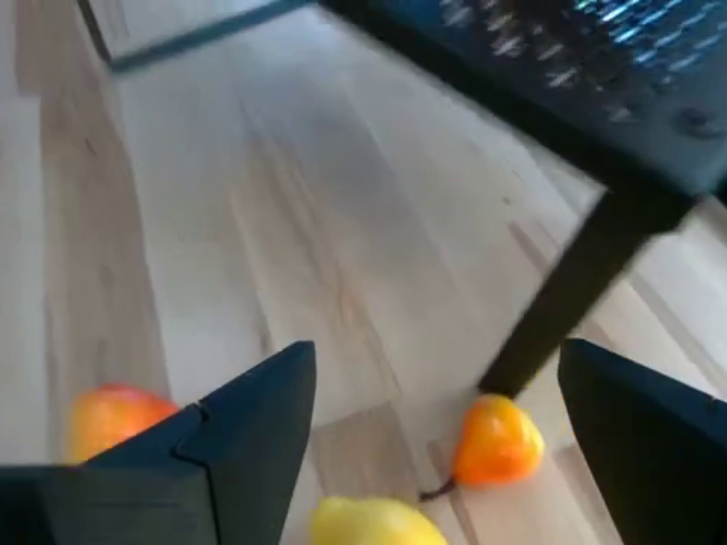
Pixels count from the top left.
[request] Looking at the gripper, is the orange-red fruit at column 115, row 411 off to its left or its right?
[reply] Left, that's it.
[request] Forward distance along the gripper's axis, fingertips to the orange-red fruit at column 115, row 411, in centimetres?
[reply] Roughly 4.3 centimetres.
